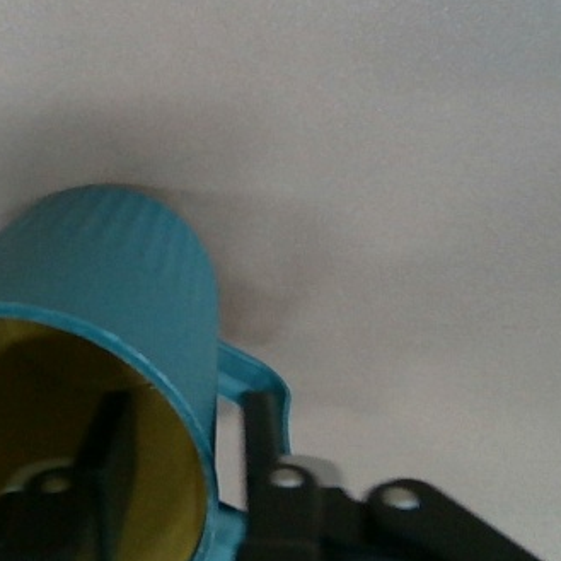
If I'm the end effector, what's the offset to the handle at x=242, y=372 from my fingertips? right 0.015 m, up 0.000 m, forward 0.034 m
